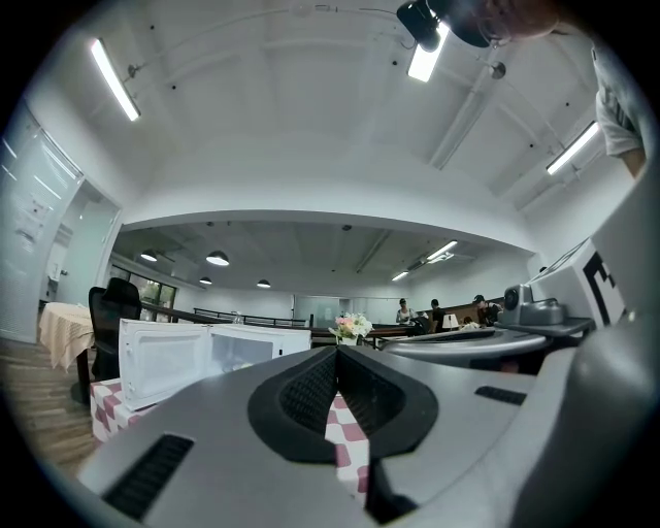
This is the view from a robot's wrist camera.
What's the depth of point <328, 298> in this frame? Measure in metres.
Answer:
Maybe 5.14 m.
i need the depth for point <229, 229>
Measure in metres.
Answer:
3.47 m from the camera.
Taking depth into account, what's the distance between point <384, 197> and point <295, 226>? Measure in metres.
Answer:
Looks like 2.44 m.
